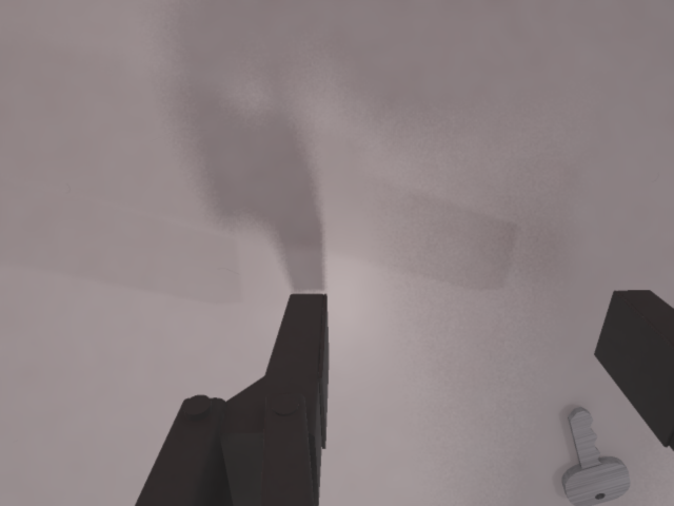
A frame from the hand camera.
### Between the spot at pixel 380,505 and the key at 592,468, what's the distance in centimeters?
8.2

### Find how much deeper the spot at pixel 37,483 is than the spot at pixel 203,183 in this image. Report lengths in centimeters.
5.2

### Where along the depth axis is the spot at pixel 84,32, counting from the camera in centimeters?
9.8

### The key at 592,468 is how far from the camera in centimeters?
16.9

### Compare the spot at pixel 380,505 with the spot at pixel 390,336: which one is closer to the camera?
spot at pixel 390,336

### Could you tell me how far apart the spot at pixel 207,292 and the spot at pixel 37,483 really are in centimeters?
11.1

